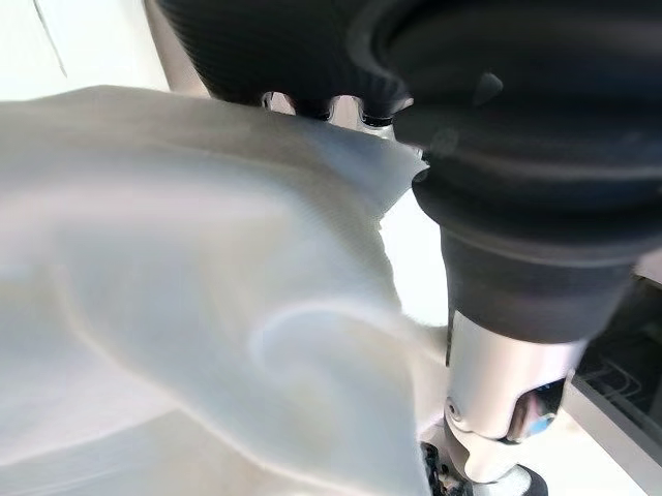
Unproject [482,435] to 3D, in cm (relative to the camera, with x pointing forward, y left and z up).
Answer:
(8.5, -3.8, -4.5)

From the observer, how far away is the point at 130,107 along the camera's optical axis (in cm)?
11.2

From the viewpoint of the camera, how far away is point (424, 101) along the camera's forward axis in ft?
0.227

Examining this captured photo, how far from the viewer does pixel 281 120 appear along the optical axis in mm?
103

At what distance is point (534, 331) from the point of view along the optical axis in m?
0.081

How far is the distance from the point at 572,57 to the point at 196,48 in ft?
0.257

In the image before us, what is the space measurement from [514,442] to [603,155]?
2.88 inches

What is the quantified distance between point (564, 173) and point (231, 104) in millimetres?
104

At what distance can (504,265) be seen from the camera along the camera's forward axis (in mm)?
69

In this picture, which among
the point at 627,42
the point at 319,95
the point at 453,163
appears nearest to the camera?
the point at 627,42

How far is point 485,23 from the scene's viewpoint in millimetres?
34

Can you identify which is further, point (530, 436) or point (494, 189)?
point (530, 436)

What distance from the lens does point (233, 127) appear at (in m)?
0.104

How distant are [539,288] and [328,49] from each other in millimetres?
72

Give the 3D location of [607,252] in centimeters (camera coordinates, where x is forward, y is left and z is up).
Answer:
(6.1, -5.1, 0.3)

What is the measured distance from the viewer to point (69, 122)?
0.108m

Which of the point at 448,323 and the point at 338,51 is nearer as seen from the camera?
the point at 338,51
